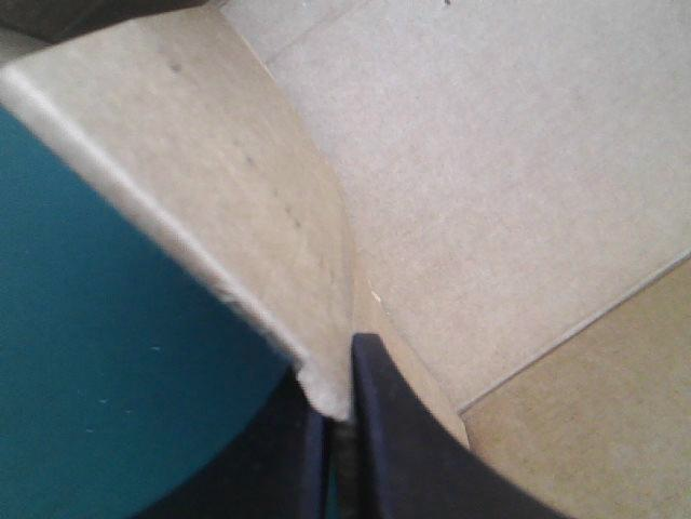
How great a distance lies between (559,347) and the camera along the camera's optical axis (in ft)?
0.774

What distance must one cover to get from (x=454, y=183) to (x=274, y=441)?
0.162 m

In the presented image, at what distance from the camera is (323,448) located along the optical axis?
0.079m

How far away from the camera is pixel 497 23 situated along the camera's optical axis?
21.2cm

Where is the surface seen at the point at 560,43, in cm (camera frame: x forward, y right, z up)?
(21.6, 8.8, 7.6)

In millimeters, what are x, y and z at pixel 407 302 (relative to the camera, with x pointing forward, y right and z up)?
(225, 28, -29)

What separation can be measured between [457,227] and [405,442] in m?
0.156

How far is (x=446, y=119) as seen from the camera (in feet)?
0.705

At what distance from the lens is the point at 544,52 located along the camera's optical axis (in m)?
0.216

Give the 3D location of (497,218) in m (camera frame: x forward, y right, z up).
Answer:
(0.224, 0.065, 0.006)

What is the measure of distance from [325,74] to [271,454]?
163 mm

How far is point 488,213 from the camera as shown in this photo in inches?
8.78

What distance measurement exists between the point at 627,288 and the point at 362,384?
0.187 m

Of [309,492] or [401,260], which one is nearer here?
[309,492]

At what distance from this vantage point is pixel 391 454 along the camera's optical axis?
0.235 ft

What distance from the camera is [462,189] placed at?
0.722 ft

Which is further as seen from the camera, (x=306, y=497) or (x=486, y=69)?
(x=486, y=69)

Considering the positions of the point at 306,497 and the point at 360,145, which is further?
the point at 360,145

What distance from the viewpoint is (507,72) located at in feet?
0.706

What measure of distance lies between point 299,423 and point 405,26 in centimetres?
17.1
